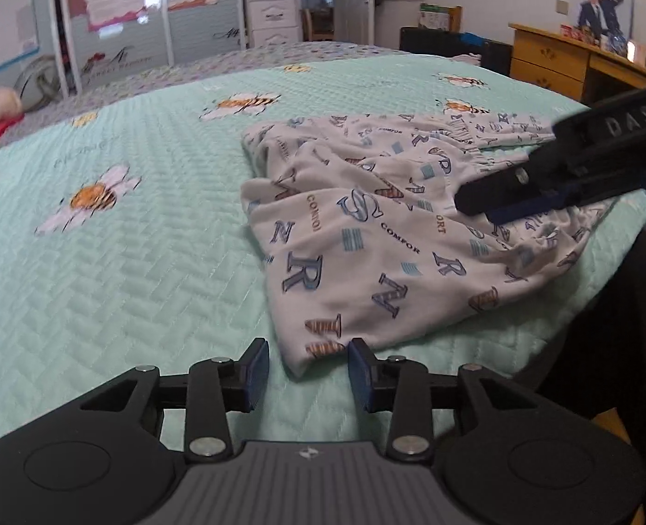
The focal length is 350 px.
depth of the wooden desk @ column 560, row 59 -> about 104.7 centimeters
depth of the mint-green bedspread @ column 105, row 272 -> about 21.4 centimeters
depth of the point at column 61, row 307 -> about 18.5 centimeters
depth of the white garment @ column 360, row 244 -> about 18.3 centimeters
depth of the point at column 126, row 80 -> about 110.1 centimeters
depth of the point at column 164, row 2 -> about 164.6 centimeters
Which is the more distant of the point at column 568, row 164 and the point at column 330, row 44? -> the point at column 330, row 44
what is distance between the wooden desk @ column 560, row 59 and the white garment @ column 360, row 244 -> about 160.8 centimeters
